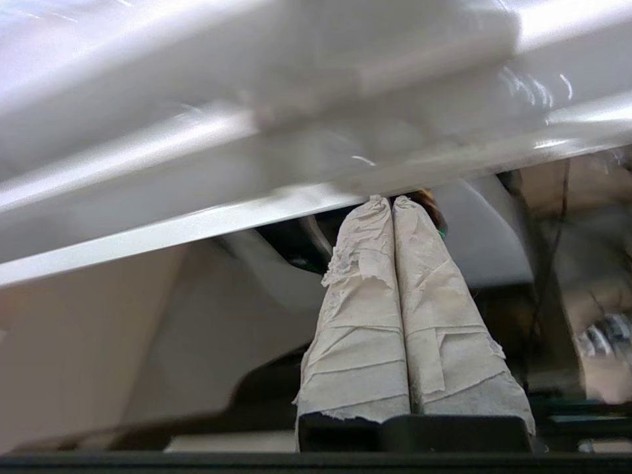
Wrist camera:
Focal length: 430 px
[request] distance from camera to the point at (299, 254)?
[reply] 0.863 m
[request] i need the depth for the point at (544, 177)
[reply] 0.903 m
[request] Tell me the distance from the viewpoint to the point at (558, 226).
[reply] 0.988 m
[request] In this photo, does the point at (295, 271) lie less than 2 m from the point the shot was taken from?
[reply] Yes
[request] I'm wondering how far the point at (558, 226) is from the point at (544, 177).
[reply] 0.161 m
